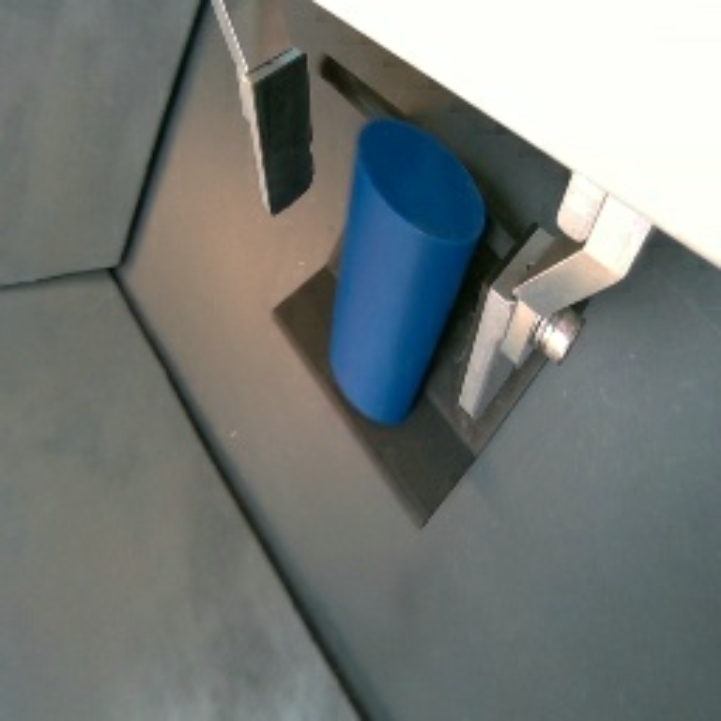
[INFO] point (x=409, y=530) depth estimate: 25.6 centimeters
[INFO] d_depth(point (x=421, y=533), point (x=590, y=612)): 4.4 centimeters
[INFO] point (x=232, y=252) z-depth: 31.2 centimeters
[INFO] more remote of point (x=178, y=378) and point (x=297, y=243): point (x=178, y=378)
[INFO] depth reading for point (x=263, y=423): 31.1 centimeters
